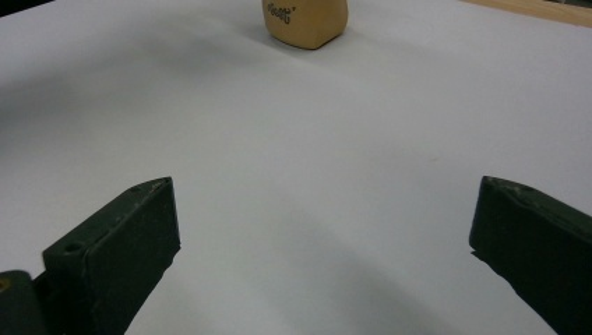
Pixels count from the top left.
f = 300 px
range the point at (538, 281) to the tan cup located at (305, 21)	25.5 centimeters.
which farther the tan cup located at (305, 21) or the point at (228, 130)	The tan cup located at (305, 21).
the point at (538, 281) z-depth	7.0 centimeters.
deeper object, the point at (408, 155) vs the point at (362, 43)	The point at (362, 43).
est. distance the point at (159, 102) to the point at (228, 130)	7.9 centimeters.
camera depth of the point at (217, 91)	25.9 centimeters.
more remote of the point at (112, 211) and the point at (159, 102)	The point at (159, 102).
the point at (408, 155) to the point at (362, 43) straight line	14.7 centimeters.
